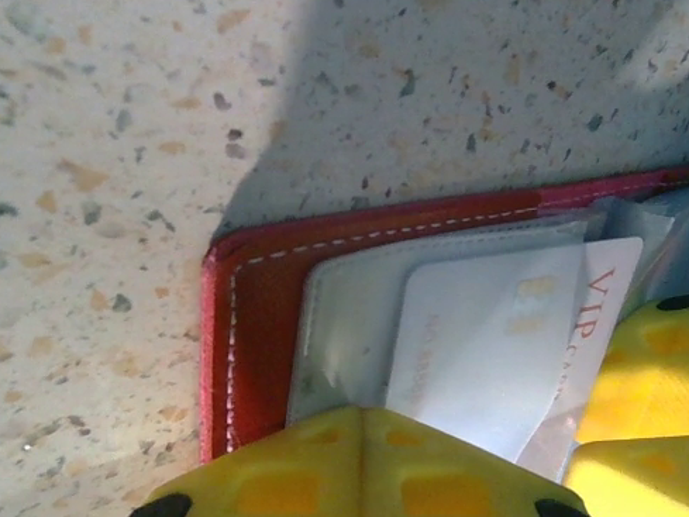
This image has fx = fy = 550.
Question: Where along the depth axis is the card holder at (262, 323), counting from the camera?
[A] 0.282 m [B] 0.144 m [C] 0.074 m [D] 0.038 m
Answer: [C] 0.074 m

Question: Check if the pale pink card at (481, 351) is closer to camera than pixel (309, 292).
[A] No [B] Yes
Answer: [A] No

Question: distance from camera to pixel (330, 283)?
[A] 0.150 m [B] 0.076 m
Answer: [B] 0.076 m

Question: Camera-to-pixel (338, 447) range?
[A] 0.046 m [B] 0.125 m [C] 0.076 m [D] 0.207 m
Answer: [C] 0.076 m

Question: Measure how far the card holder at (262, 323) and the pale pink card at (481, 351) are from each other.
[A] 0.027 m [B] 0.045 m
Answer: [B] 0.045 m

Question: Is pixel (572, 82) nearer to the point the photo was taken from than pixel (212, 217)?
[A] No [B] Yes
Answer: [A] No

